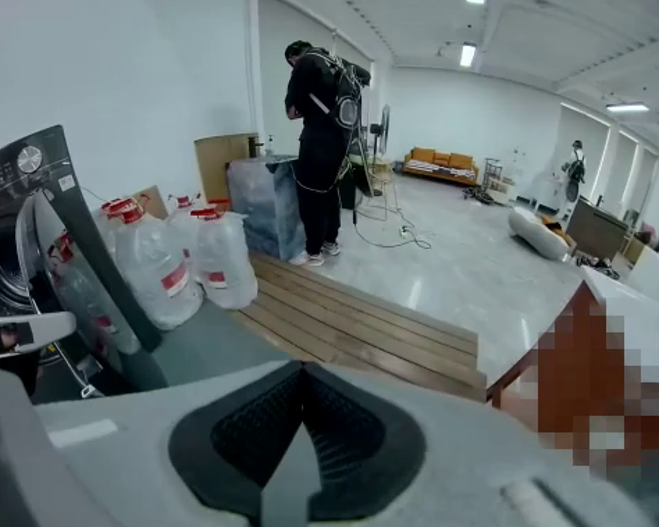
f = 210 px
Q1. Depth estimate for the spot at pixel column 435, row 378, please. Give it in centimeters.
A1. 76.2 cm.

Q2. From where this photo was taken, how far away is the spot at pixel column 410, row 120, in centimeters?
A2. 437.6 cm.

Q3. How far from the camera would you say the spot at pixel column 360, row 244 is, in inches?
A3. 80.5 in.

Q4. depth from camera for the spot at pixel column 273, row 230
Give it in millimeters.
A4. 1482 mm.

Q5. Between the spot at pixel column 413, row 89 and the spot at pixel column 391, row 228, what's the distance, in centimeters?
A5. 415.8 cm.

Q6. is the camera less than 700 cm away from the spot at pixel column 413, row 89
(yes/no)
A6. Yes.

